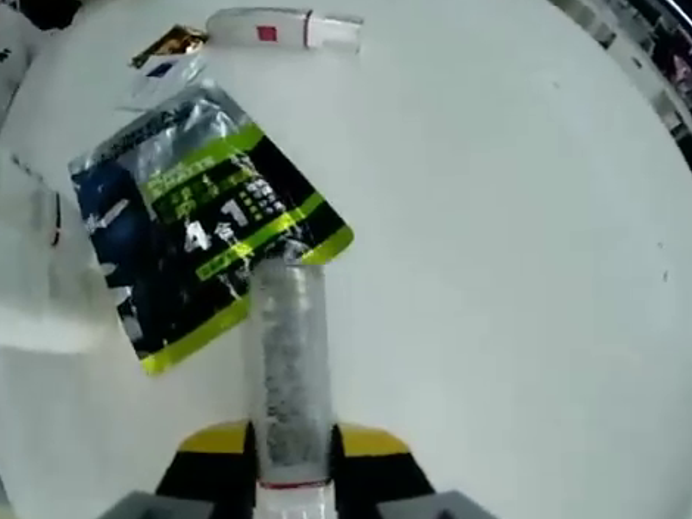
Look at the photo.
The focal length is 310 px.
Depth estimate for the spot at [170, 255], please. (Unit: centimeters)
Roughly 13.1 centimeters.
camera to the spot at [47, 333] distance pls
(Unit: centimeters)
I'd estimate 7.6 centimeters.
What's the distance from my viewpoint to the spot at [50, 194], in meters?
0.098 meters or so.
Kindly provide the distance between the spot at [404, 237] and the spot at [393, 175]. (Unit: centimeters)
Looks like 3.6 centimeters.
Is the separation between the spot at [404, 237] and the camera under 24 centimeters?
yes
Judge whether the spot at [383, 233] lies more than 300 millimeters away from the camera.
no
